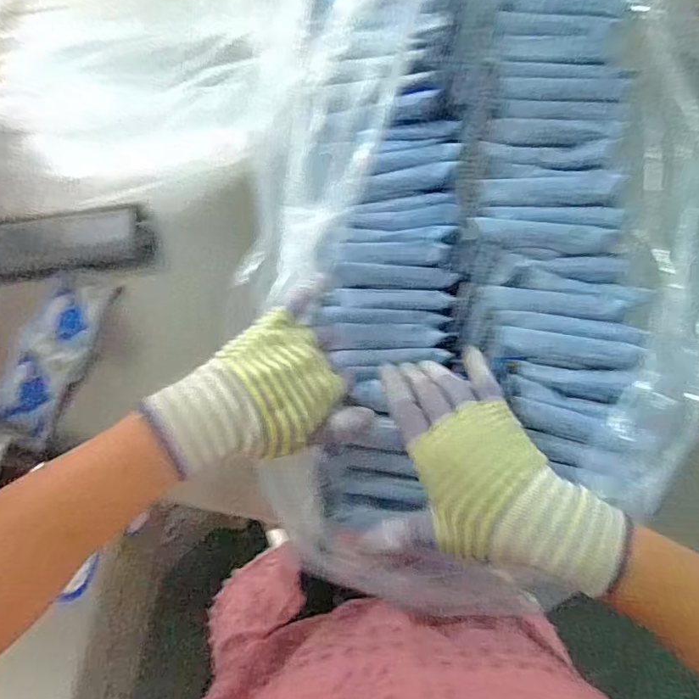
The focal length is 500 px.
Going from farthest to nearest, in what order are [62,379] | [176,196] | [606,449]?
1. [176,196]
2. [62,379]
3. [606,449]

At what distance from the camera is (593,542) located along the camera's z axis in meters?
0.29

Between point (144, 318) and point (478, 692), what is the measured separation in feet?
2.65

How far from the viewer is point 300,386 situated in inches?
13.11

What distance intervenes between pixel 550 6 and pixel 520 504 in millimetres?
414

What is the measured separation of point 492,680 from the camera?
0.861 ft

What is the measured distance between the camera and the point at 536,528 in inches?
11.86

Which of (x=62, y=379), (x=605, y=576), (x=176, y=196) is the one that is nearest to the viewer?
(x=605, y=576)

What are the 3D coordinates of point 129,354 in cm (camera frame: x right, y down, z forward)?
(-39.7, 1.2, 90.5)

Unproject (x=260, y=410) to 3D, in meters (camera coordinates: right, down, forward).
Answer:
(-0.057, 0.040, 0.320)

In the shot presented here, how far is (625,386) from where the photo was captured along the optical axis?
37.5cm

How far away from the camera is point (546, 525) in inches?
11.83

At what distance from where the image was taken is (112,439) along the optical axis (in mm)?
290

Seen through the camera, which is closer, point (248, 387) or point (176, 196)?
point (248, 387)

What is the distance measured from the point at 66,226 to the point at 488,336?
0.55 meters

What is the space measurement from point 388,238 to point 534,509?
285 millimetres

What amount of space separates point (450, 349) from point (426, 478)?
147mm

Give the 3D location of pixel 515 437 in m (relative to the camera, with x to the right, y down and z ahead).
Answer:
(0.110, 0.060, 0.331)

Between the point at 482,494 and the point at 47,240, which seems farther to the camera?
the point at 47,240

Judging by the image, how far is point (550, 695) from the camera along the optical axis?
254mm

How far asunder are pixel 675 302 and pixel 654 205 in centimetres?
8.7

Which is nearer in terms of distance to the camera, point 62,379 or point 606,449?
point 606,449

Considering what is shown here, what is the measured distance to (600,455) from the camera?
372 millimetres
